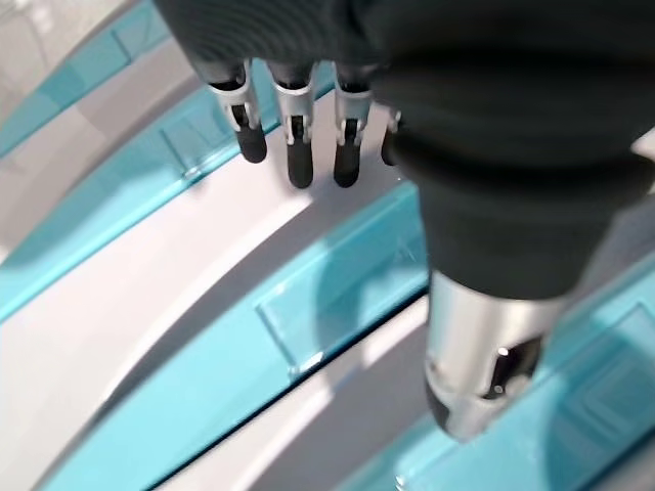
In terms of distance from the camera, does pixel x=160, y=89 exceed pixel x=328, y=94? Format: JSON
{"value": true}
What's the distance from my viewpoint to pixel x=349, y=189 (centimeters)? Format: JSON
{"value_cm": 17.4}
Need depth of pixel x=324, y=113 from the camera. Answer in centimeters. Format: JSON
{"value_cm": 18.7}
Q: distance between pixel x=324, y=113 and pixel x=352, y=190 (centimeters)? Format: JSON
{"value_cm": 5.4}
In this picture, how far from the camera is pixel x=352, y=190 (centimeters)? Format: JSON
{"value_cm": 17.3}
